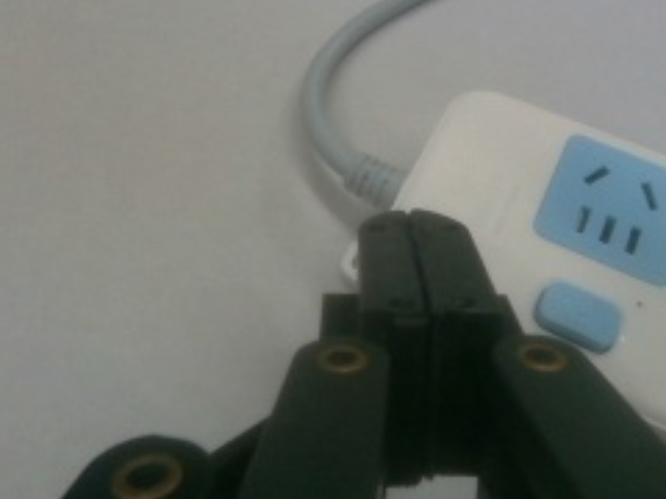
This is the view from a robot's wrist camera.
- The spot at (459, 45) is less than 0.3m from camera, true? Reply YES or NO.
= YES.
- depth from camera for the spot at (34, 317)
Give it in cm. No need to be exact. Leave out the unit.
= 17
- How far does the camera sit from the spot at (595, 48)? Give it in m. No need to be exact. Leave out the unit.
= 0.21
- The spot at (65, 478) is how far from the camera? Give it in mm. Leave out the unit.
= 154
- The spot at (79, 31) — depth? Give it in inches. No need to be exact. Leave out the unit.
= 8
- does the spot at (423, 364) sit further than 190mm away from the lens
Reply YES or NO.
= NO.
